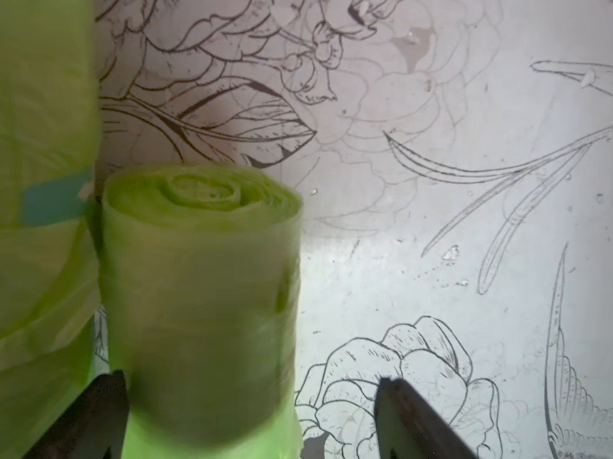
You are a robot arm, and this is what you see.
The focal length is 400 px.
Suppose a robot must pull the thinner green roll, not push it, so it lines up with the image centre. Which side of the thinner green roll should the gripper hold, right or left? Answer: right
Suppose two grippers wait at opposite side edges of the image. Which one, right or left, has the longer reach to the thinner green roll? Answer: right
